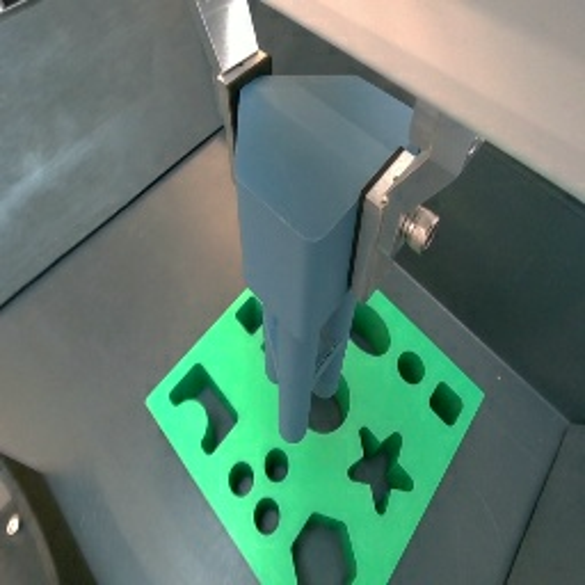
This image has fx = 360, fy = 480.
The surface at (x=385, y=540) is 4.9 cm above the table.
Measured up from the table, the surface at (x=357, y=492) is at 4.9 cm.
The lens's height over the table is 36.7 cm.
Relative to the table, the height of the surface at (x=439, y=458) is 4.8 cm.
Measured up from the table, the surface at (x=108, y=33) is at 14.2 cm.
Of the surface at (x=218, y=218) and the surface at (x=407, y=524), the surface at (x=407, y=524) is higher.
